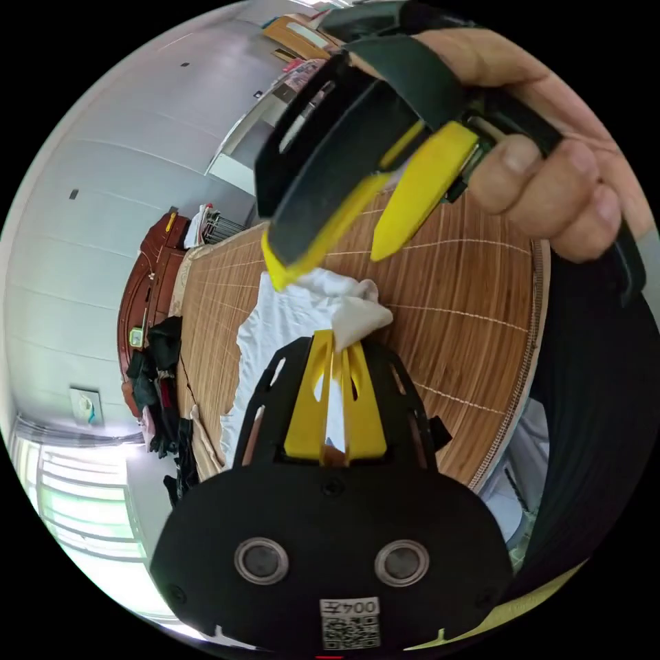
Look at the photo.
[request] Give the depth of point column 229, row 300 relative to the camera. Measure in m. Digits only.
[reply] 0.77
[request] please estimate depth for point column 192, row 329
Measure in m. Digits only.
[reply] 1.29
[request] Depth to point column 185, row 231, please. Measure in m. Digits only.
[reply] 2.02
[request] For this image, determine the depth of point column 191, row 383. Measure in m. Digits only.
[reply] 1.15
